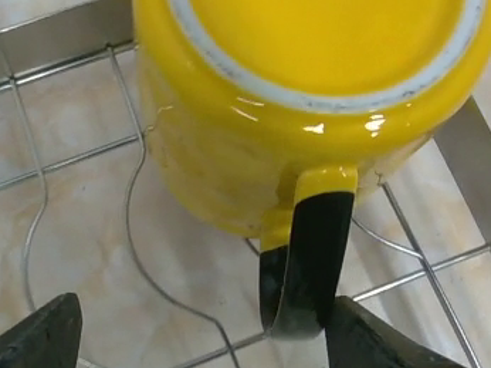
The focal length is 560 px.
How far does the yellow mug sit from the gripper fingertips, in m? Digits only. 0.075
